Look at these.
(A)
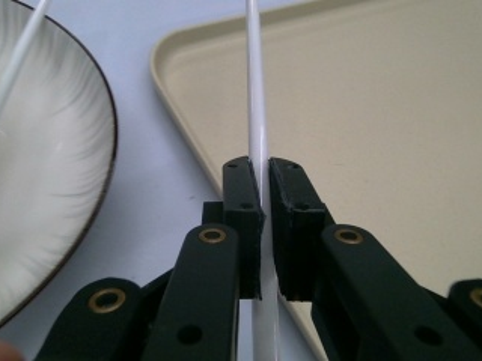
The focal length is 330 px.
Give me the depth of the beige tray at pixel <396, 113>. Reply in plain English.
The camera sees the beige tray at pixel <396, 113> at a depth of 22.8 cm.
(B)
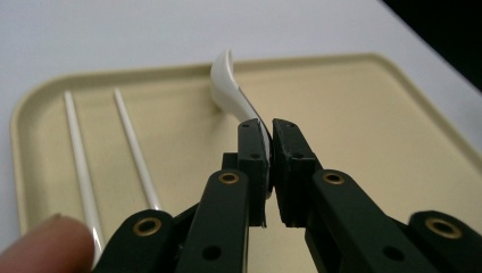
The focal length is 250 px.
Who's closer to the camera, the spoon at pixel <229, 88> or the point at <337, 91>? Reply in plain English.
Of the spoon at pixel <229, 88> and the point at <337, 91>, nearest the camera position is the spoon at pixel <229, 88>.
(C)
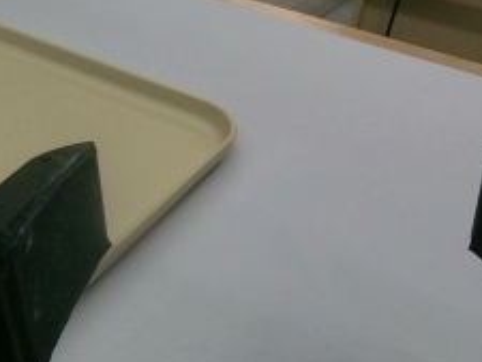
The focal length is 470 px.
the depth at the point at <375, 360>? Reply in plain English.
The z-distance from the camera to the point at <375, 360> is 16.8 cm.
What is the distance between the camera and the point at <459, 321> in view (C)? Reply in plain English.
From the look of it, the point at <459, 321> in view (C) is 18.5 cm from the camera.
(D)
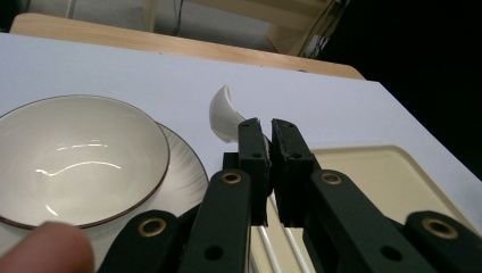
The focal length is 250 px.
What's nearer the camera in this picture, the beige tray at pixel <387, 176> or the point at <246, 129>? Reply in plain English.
In the comparison between the beige tray at pixel <387, 176> and the point at <246, 129>, the closer to the camera is the point at <246, 129>.
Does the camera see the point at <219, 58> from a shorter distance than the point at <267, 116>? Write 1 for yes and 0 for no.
0
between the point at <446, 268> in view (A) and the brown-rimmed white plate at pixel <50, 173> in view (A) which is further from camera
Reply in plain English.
Between the brown-rimmed white plate at pixel <50, 173> in view (A) and the point at <446, 268> in view (A), the one that lies farther from the camera is the point at <446, 268> in view (A).
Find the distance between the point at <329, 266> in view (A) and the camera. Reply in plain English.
From where the picture was taken, the point at <329, 266> in view (A) is about 7.0 cm away.
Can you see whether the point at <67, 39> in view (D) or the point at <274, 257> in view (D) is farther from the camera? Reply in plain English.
Between the point at <67, 39> in view (D) and the point at <274, 257> in view (D), the object deeper in the scene is the point at <67, 39> in view (D).
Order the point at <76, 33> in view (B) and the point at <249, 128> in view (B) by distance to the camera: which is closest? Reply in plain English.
Of the point at <249, 128> in view (B) and the point at <76, 33> in view (B), the one nearer the lens is the point at <249, 128> in view (B).
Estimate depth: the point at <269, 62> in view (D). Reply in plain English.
The camera sees the point at <269, 62> in view (D) at a depth of 57.9 cm.
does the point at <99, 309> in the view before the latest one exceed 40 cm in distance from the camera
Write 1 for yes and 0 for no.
0
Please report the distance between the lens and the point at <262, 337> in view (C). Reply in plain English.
In camera coordinates, the point at <262, 337> in view (C) has a depth of 17.2 cm.
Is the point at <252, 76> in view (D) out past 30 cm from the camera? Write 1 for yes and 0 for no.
1
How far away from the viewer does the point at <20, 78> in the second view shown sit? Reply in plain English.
The photo places the point at <20, 78> in the second view shown at a depth of 14.9 cm.
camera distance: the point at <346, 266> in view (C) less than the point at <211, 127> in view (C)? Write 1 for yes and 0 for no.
1
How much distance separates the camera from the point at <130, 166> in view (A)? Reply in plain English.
The camera is separated from the point at <130, 166> in view (A) by 16.6 cm.
